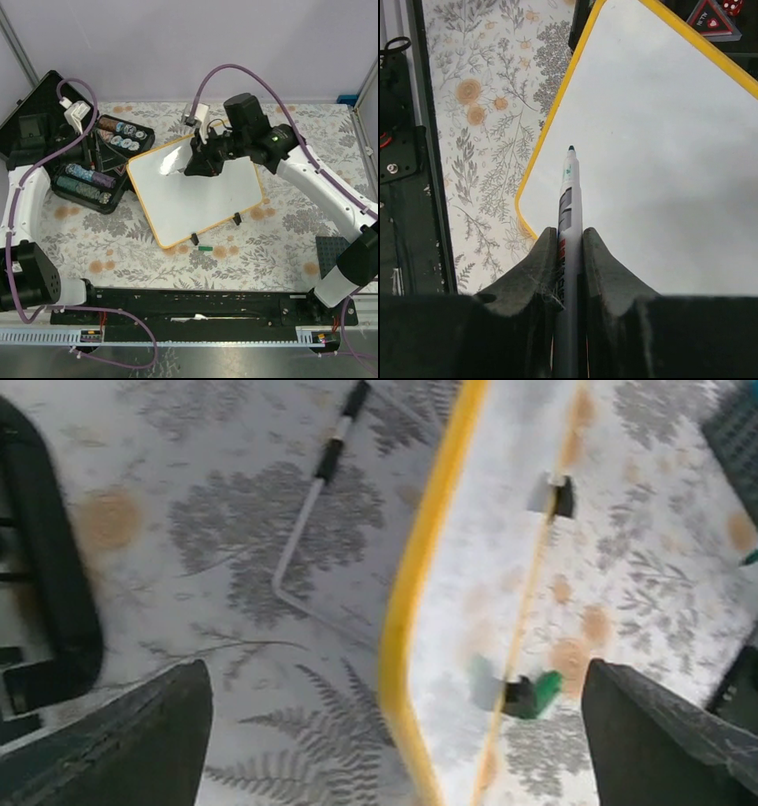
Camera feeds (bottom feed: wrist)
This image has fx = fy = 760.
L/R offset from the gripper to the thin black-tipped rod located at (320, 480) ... Left: 5 centimetres.
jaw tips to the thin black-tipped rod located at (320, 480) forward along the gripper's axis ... 24 centimetres.
